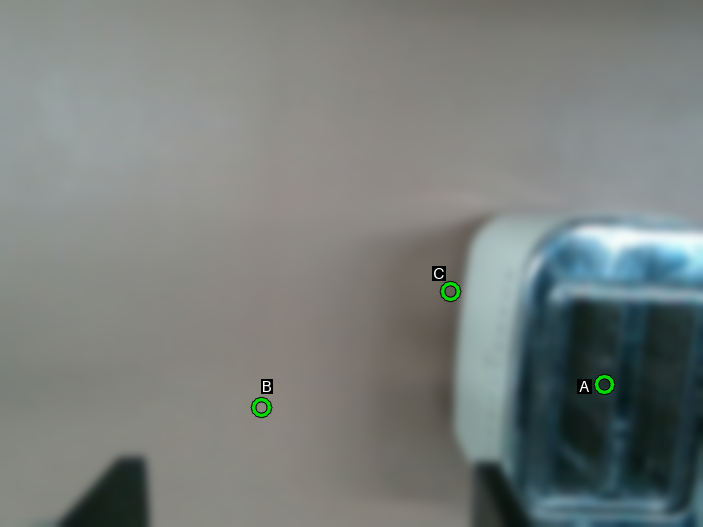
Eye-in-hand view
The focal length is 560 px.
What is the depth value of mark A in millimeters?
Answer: 384 millimeters
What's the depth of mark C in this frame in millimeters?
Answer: 548 millimeters
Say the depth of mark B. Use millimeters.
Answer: 553 millimeters
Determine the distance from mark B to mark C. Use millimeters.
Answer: 221 millimeters
